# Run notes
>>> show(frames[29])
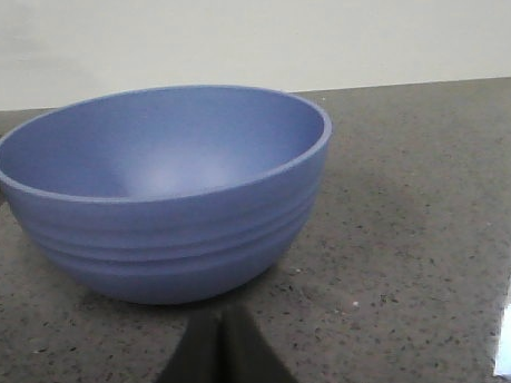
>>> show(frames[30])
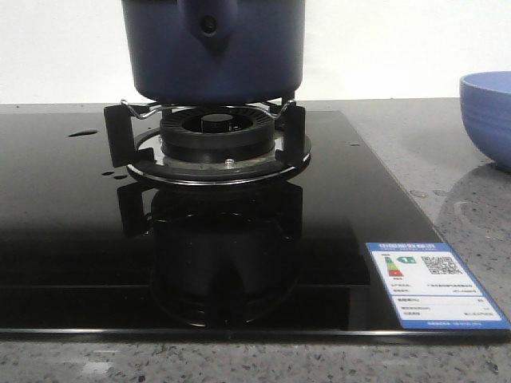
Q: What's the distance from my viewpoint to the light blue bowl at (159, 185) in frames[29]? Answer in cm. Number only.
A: 31.9
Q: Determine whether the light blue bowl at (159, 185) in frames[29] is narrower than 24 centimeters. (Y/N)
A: Y
